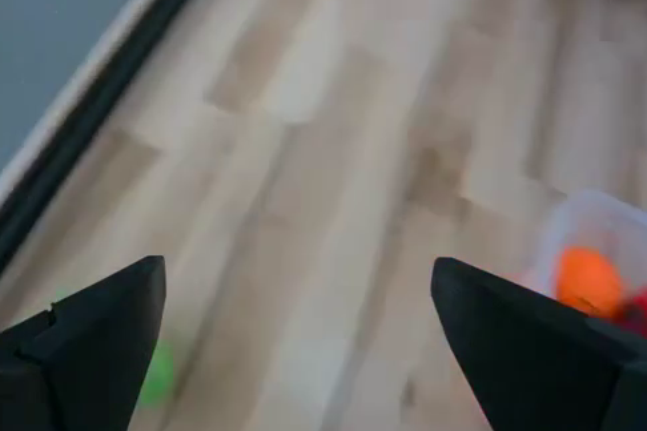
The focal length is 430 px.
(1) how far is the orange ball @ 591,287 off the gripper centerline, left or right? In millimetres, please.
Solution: right by 205 mm
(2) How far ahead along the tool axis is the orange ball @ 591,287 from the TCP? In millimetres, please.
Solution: approx. 147 mm
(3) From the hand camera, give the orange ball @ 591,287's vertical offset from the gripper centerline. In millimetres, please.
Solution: down by 94 mm
